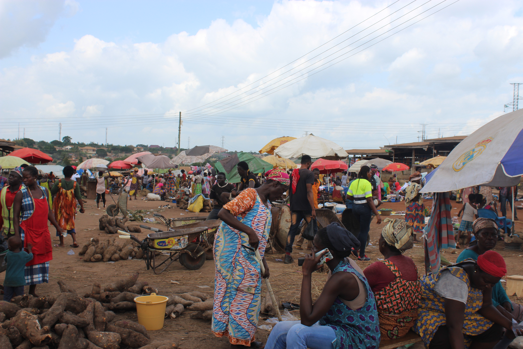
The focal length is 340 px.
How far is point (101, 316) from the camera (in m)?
3.178
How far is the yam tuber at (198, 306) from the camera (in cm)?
400.0
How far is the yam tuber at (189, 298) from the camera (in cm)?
427.0
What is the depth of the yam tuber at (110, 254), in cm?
675.4
